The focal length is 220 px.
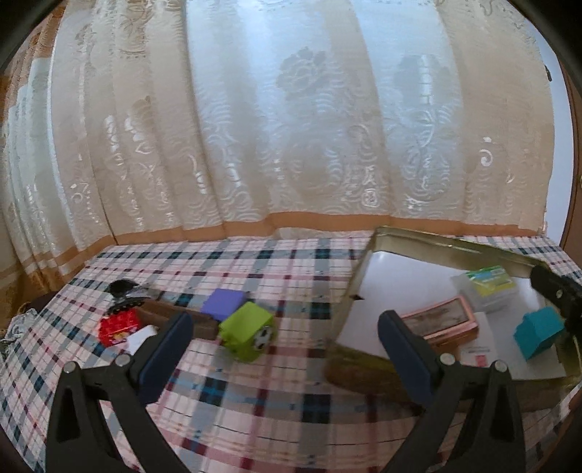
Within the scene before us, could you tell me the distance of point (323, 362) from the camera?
17.2 cm

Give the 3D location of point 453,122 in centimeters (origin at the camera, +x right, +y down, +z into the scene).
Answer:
(25.0, -18.9, 21.8)

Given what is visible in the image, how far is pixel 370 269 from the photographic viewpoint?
0.262m

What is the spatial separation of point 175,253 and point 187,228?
54mm

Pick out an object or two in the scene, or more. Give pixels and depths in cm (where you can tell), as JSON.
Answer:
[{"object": "red block", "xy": [119, 324], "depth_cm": 19.3}, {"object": "worktop", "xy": [254, 411], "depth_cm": 13.6}, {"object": "gold tray", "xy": [355, 285]}]

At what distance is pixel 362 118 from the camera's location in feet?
0.822

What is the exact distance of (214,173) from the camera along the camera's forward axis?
32.5cm

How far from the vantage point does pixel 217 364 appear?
0.576ft

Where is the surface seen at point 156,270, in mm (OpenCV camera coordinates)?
(-211, 36, 324)

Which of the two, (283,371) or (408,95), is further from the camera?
(408,95)

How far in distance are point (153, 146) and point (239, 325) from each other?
35.0cm

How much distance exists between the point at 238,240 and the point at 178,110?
0.249 metres

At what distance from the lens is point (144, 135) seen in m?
0.308

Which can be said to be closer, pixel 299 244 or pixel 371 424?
pixel 371 424

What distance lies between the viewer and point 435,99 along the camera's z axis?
0.211m

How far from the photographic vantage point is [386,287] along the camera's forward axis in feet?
0.760

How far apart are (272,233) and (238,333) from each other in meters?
0.237

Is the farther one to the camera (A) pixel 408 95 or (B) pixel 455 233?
(B) pixel 455 233
